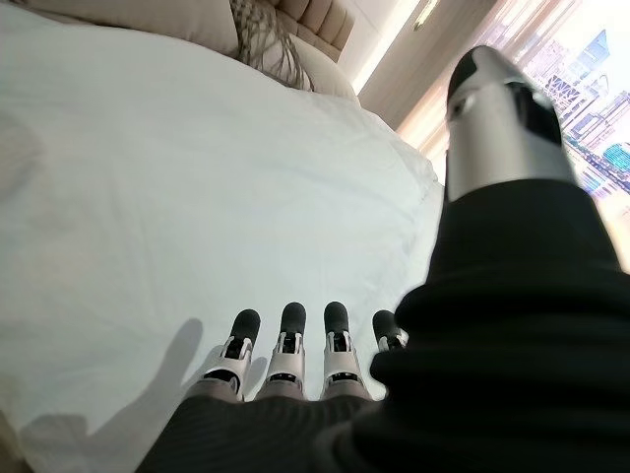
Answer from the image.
Prompt: Checking: how far is the spot at pixel [75, 21] from my camera right now? Answer in millimeters. No need to be exact.
Response: About 598 mm.

Prompt: At what distance from the camera does the spot at pixel [419, 270] appear? Answer in millimeters. No need to be exact.
Response: Approximately 441 mm.

Prompt: Between the spot at pixel [419, 270] and the spot at pixel [75, 21], what's the distance? Answer in millimeters. No need to be exact.
Response: roughly 815 mm

Prompt: How far off is the spot at pixel [269, 331] from whoever took this picture? Answer in millimeters. No need to be exact.
Response: I'd estimate 264 mm.

